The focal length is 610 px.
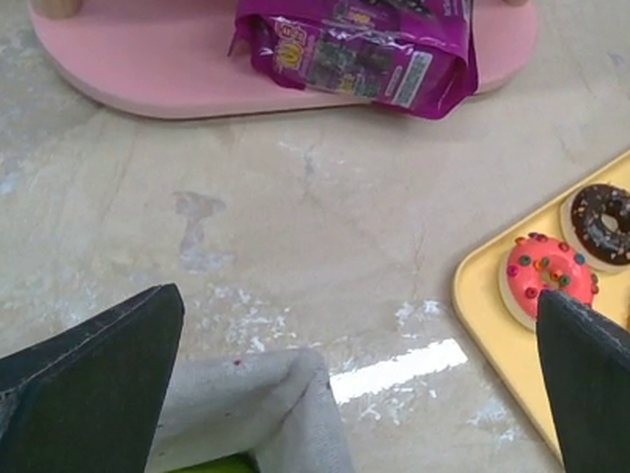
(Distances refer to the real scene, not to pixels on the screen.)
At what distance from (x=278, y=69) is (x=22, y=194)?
0.18 meters

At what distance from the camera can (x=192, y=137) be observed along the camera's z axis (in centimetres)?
43.0

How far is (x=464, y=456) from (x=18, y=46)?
40.0 centimetres

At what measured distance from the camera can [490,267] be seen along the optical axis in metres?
0.43

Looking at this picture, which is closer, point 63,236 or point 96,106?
point 63,236

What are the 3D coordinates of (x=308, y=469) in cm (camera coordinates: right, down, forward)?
(-0.1, 7.2, 19.5)

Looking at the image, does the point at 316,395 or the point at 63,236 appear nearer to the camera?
the point at 316,395

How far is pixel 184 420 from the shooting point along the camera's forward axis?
0.670 ft

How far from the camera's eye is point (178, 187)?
0.41 meters

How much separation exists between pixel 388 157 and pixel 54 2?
9.62 inches

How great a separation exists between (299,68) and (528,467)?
0.978ft

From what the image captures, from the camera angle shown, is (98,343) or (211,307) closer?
(98,343)

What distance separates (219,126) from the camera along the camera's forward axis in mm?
438

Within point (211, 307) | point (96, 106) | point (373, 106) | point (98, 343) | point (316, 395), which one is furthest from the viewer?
point (373, 106)

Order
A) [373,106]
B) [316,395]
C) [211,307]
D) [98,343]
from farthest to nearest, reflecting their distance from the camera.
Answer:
1. [373,106]
2. [211,307]
3. [316,395]
4. [98,343]

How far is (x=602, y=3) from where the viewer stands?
1.897 ft

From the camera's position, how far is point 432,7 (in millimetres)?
400

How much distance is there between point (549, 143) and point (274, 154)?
0.756 feet

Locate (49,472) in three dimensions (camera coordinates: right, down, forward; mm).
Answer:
(-39, 35, 97)

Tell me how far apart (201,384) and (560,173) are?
0.38 metres

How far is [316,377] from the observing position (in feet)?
0.66

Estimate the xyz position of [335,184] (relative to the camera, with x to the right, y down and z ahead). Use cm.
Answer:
(1.5, -3.7, 43.7)

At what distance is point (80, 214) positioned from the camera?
15.56 inches
